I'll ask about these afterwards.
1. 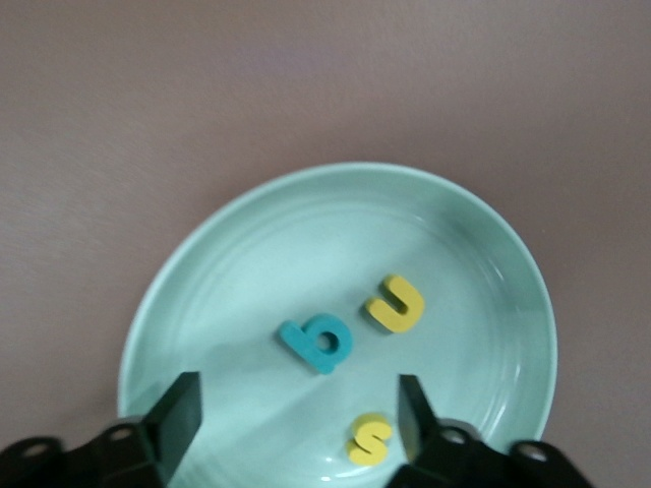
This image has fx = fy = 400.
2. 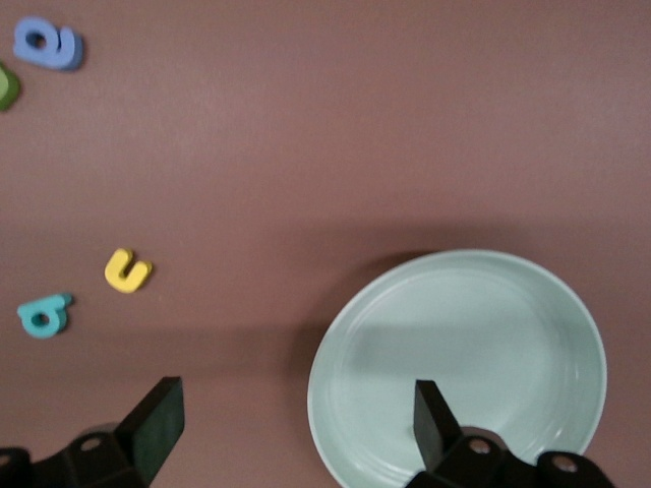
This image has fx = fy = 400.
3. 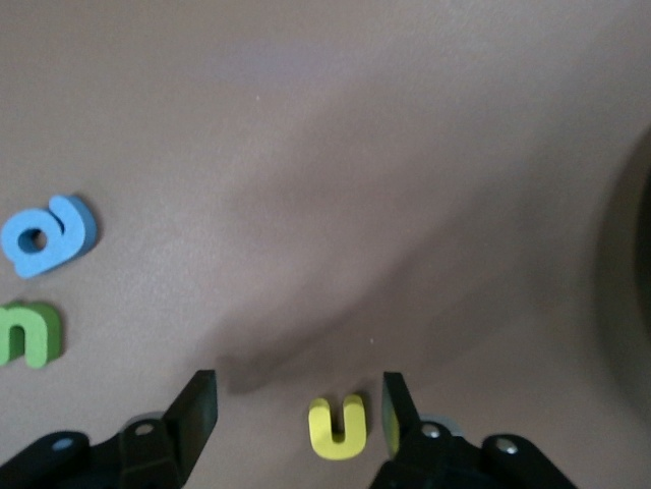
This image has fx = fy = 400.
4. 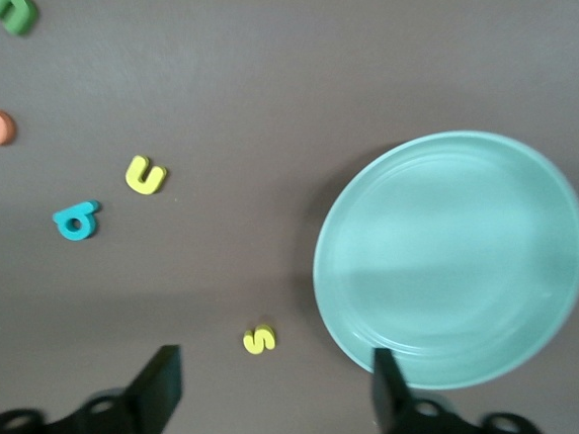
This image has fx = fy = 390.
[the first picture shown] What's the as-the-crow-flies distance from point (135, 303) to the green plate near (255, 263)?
about 5.7 centimeters
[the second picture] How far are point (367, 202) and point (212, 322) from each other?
about 13.2 centimeters
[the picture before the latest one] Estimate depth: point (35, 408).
about 16.8 centimeters
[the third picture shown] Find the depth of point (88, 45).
about 15.4 centimeters
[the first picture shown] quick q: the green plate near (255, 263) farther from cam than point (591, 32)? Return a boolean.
false
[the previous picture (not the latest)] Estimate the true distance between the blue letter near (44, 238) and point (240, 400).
about 10.5 centimeters
